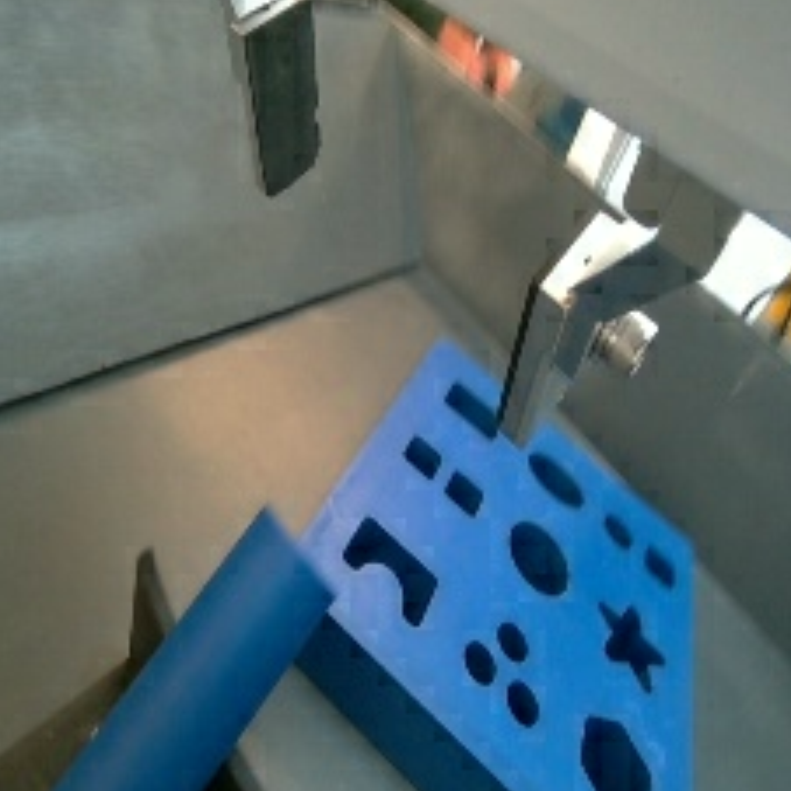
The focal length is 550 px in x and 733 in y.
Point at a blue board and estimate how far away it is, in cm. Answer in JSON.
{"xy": [505, 624], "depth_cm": 31.4}
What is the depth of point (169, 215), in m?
0.411
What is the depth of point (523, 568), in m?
0.383
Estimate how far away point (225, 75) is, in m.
0.452
